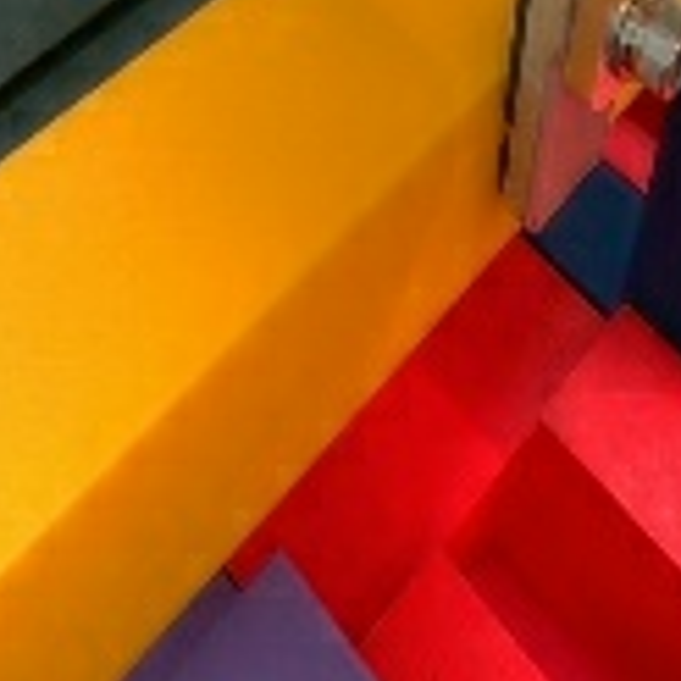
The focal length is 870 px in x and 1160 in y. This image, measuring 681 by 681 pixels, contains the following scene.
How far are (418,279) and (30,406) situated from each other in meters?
0.06

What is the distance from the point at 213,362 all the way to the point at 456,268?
0.174 feet

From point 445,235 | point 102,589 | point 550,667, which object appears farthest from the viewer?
point 550,667

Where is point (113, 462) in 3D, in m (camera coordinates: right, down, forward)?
(-0.024, 0.009, 0.094)

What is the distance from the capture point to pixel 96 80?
0.33 meters

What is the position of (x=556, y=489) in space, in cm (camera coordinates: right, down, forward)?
(5.2, 2.7, 20.9)

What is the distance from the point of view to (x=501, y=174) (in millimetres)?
133

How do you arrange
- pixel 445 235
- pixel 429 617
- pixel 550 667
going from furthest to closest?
pixel 550 667, pixel 429 617, pixel 445 235

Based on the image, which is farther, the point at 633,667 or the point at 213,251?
the point at 633,667

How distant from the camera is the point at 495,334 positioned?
0.731ft

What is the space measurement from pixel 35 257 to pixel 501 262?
0.493ft

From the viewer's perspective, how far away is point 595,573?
212mm

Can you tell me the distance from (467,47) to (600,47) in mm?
20

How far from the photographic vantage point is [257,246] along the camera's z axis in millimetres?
105

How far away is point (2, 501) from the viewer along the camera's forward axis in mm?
91

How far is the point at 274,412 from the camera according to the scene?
11.5cm

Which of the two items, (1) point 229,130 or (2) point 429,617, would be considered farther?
(2) point 429,617

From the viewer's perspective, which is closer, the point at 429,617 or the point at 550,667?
the point at 429,617

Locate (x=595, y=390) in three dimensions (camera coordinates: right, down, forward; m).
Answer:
(0.060, 0.009, 0.204)

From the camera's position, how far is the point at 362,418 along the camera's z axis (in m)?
0.22

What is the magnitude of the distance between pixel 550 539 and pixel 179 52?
0.14 m

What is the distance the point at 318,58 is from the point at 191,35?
0.71 inches

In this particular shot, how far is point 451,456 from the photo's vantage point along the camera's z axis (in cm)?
21.0
